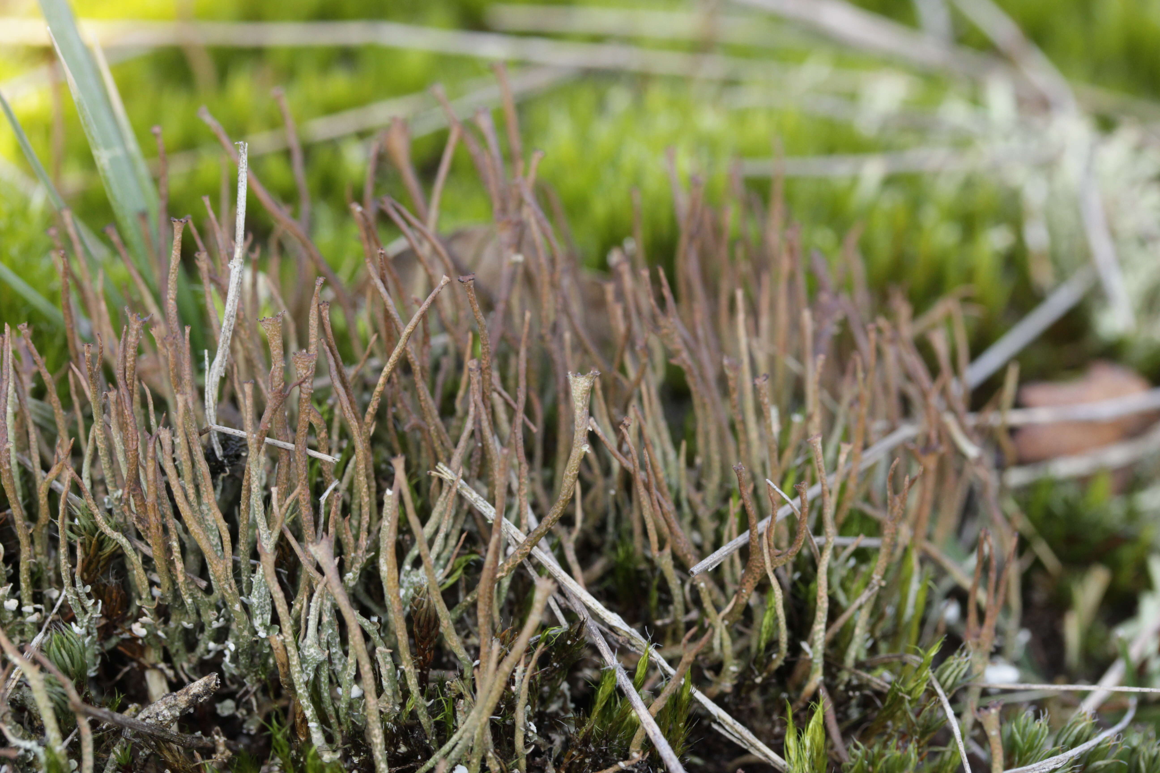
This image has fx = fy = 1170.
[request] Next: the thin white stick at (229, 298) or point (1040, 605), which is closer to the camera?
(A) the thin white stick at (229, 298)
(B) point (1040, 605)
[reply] A
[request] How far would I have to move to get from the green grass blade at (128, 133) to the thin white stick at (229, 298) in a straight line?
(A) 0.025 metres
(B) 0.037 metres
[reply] B
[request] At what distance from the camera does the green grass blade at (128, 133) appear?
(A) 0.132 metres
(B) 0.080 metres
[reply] A
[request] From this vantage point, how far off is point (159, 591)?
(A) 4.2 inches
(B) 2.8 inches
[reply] A
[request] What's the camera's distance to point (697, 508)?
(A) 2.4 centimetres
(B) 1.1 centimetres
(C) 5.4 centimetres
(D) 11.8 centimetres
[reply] D
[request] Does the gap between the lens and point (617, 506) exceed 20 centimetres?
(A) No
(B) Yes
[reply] A
